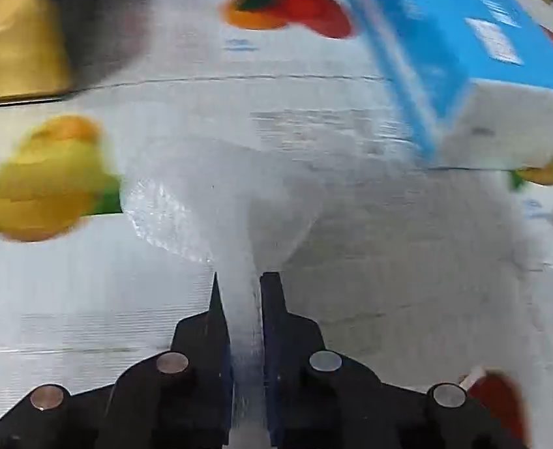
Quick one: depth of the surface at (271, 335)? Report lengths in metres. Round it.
About 0.09 m
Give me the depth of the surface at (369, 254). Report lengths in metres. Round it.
About 0.15 m
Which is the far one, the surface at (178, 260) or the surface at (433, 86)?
The surface at (433, 86)
